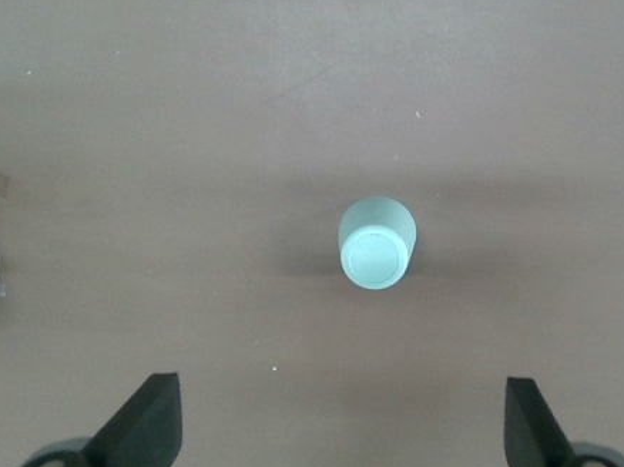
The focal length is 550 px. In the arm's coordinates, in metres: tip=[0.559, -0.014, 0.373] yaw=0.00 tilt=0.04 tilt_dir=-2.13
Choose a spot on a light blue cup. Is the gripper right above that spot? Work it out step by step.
Light blue cup: pixel (376, 234)
Spot straight below the gripper: (378, 194)
Gap right in the picture ≈ 0.000 m
Gap up in the picture ≈ -0.021 m
Picture right, in the arm's axes = (cos(yaw), sin(yaw)) = (cos(0.00), sin(0.00)) = (1.000, 0.000)
Picture up, in the arm's axes = (-sin(yaw), cos(yaw)) = (0.000, 1.000)
Move = gap right × picture right + gap up × picture up = 0.000 × (1.000, 0.000) + (-0.021) × (0.000, 1.000) = (0.000, -0.021) m
Goal = tip + move = (0.559, -0.014) + (0.000, -0.021) = (0.559, -0.035) m
Distance to move = √(0.000² + (-0.021)²) = 0.021 m
Lined up (within 0.02 m)? 0.021 ≥ 0.02, so no
